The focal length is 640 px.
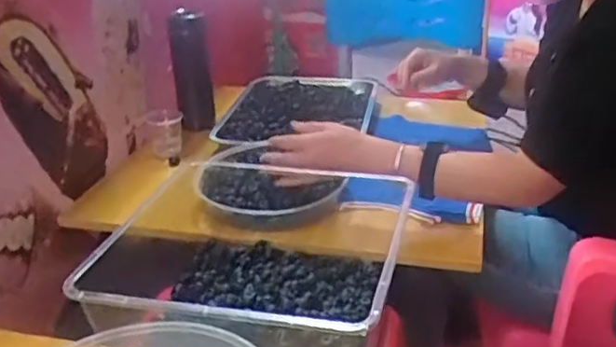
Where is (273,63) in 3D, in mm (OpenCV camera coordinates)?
(-97, -311, 1833)

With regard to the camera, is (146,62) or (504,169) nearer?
(504,169)

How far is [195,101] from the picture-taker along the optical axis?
1199 millimetres

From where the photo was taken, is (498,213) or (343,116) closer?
(498,213)

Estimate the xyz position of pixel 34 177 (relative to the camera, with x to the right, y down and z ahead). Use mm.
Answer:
(-367, 6, 878)

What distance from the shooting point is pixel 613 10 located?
0.825 metres

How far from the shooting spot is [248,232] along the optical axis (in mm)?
881

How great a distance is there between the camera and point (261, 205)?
847 mm

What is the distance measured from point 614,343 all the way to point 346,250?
41.5 centimetres

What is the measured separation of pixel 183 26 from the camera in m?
1.120

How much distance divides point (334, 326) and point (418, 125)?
0.741 metres

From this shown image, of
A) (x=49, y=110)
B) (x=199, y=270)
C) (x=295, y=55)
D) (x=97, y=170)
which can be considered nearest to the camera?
(x=199, y=270)

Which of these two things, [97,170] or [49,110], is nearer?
[49,110]

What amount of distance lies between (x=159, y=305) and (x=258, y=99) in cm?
65.6

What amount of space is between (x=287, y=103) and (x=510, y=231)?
48.9 centimetres

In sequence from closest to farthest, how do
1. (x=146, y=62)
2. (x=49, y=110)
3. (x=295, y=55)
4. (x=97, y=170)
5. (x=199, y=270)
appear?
(x=199, y=270) → (x=49, y=110) → (x=97, y=170) → (x=146, y=62) → (x=295, y=55)

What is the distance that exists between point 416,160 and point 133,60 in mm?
532

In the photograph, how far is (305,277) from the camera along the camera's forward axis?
2.509 feet

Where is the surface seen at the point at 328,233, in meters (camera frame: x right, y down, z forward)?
(0.028, 0.080, 0.856)

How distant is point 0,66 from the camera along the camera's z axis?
0.794 m

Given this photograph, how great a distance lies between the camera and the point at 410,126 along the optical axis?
1.214 metres

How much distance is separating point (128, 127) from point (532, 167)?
2.204 ft

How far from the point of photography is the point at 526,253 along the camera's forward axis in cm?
90.8
